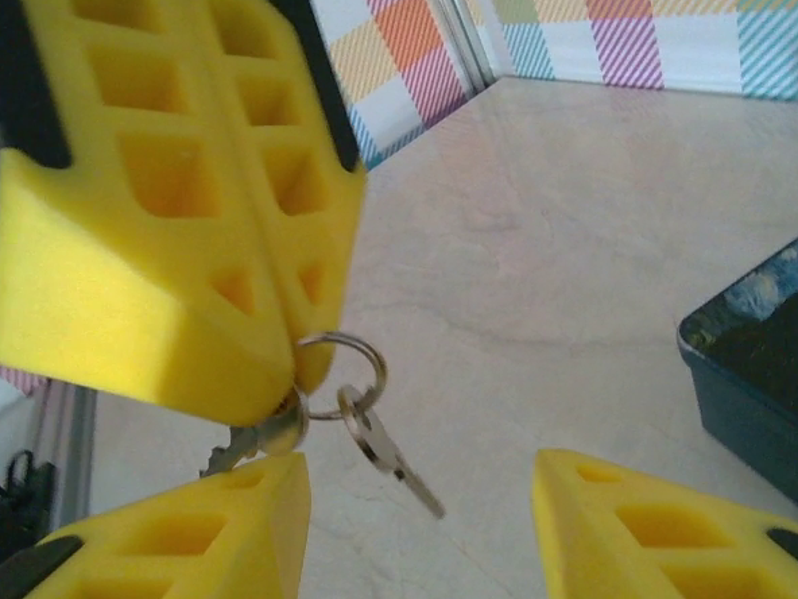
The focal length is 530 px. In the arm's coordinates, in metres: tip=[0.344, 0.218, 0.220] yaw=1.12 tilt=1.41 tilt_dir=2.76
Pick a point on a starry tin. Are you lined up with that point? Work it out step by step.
Starry tin: at (781, 344)
Where the gripper would land, going straight down: (418, 478)
Offset right in the image ≈ 0.115 m
Offset up in the image ≈ 0.110 m
Image right, in the arm's axes = (cos(yaw), sin(yaw)) = (cos(1.12), sin(1.12)) = (0.436, 0.900)
Image up, in the arm's axes = (-sin(yaw), cos(yaw)) = (-0.900, 0.436)
Move = offset right × image right + offset up × image up = 0.115 × (0.436, 0.900) + 0.110 × (-0.900, 0.436) = (-0.049, 0.151) m
Goal = tip + move = (0.344, 0.218) + (-0.049, 0.151) = (0.295, 0.369) m
Distance to move = √((-0.049)² + 0.151²) = 0.159 m
Lined up (within 0.02 m)? 0.159 ≥ 0.02, so no
